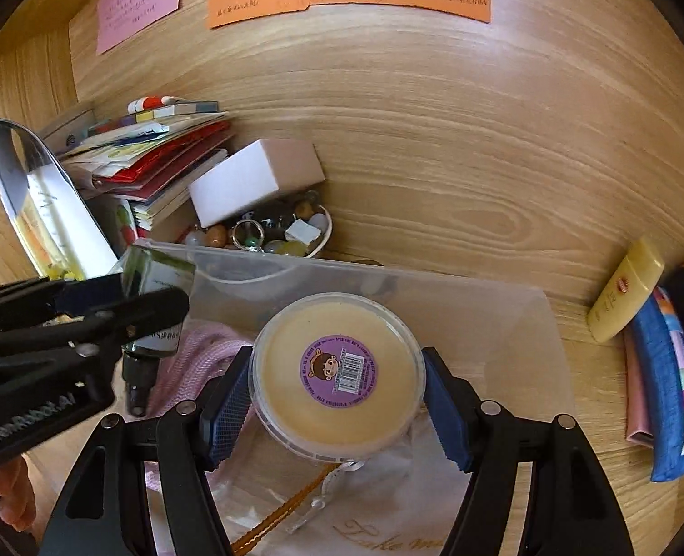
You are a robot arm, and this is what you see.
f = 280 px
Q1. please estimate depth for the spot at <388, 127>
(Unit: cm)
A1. The camera is 18 cm from the spot at <388, 127>.

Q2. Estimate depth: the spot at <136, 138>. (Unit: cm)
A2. It's roughly 13 cm from the lens.

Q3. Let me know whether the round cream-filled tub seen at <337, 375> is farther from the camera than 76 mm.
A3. Yes

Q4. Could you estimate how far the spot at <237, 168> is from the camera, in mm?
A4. Roughly 150 mm from the viewpoint.

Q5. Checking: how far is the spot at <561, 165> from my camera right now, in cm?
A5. It's 15 cm away.

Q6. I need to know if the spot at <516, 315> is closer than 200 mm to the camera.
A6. Yes

